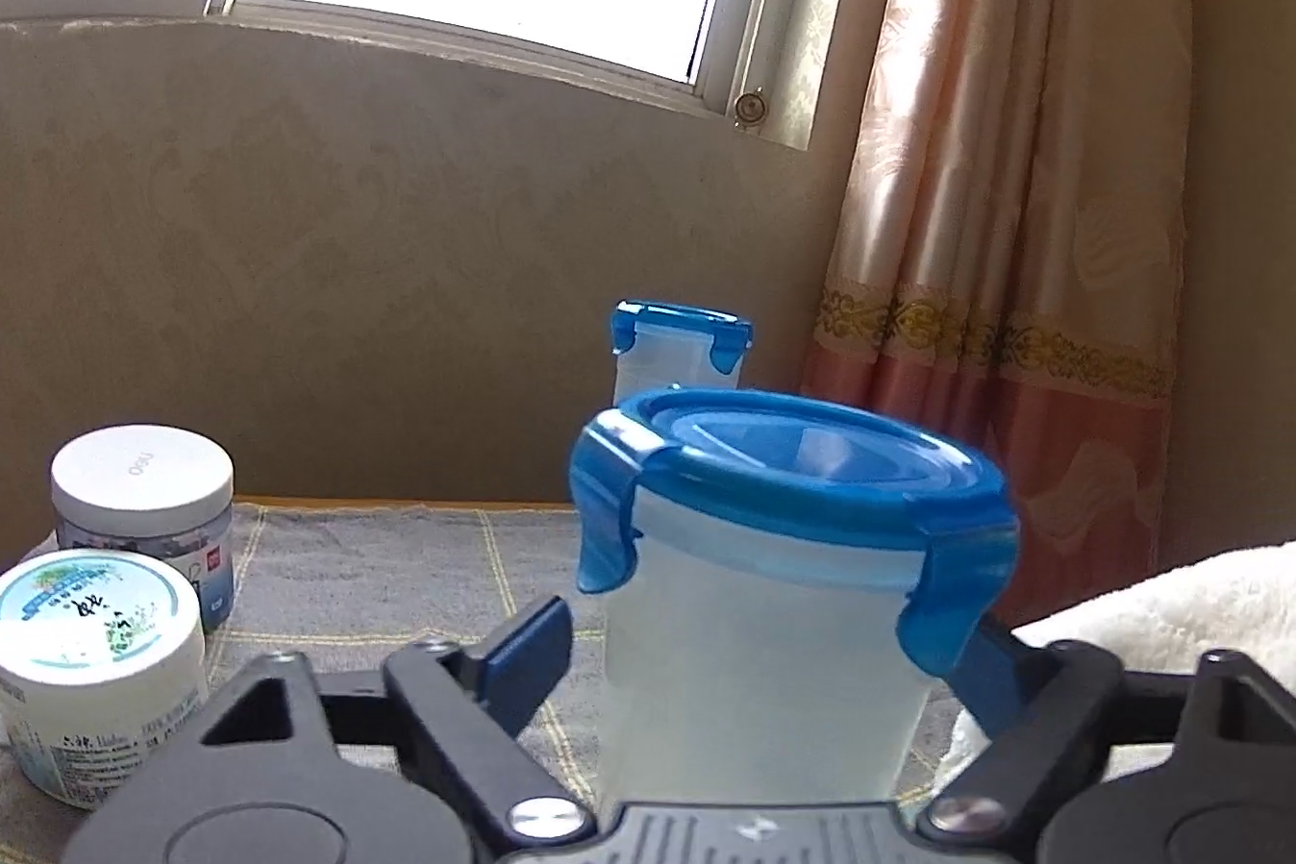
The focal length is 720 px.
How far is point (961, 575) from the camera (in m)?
0.098
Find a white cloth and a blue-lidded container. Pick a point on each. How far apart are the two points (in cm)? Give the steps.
White cloth: pixel (1284, 604), depth ≈ 13.5 cm
Blue-lidded container: pixel (665, 343), depth ≈ 36.7 cm
Gap in the image plane ≈ 19.5 cm
Depth gap = 36.7 - 13.5 = 23.2 cm
Distance = √(gap in the image plane² + depth gap²) = √(19.5² + 23.2²) = 30.3 cm
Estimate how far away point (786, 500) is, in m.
0.094
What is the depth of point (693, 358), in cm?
36.9
